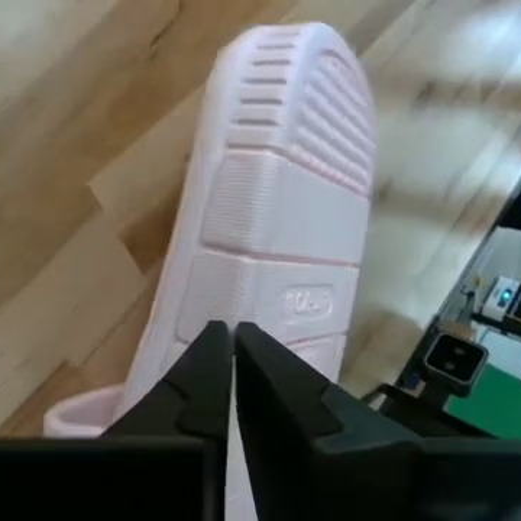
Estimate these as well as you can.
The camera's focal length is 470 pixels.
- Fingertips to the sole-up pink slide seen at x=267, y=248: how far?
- Roughly 3.5 centimetres
